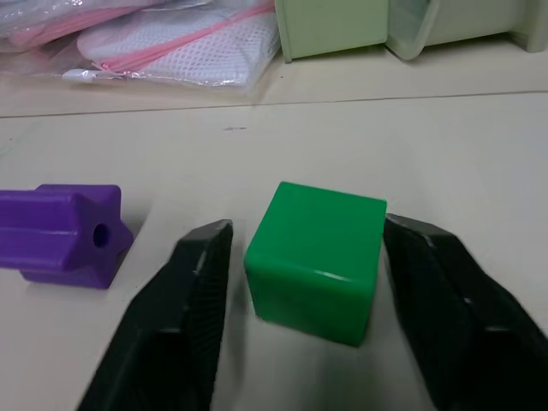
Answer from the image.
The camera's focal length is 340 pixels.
Work out how far the dark green block @ 317,257 is from the camera's viewpoint.
1) 13.3 cm
2) 7.3 cm
-> 2
Work out how far the purple star-shaped block @ 64,231 is from the camera's viewpoint.
1) 1.9 cm
2) 9.3 cm
3) 4.2 cm
-> 2
Work out how far the surface at 326,354 is from the camera's viewpoint.
1) 27.8 cm
2) 8.3 cm
3) 15.2 cm
4) 4.5 cm
-> 2
Work out how far the surface at 193,172 is from the camera's viewpoint.
1) 8.3 cm
2) 13.9 cm
-> 2
Work out how far the surface at 118,32 is from the camera's viewpoint.
1) 35.2 cm
2) 11.8 cm
3) 60.8 cm
4) 20.3 cm
-> 4
Work out how far the surface at 320,256 is from the camera's viewpoint.
1) 12.3 cm
2) 7.3 cm
3) 4.3 cm
4) 20.9 cm
-> 2
quick check: the surface at 125,227 or the surface at 395,142 closer to cam?
1) the surface at 395,142
2) the surface at 125,227
-> 2
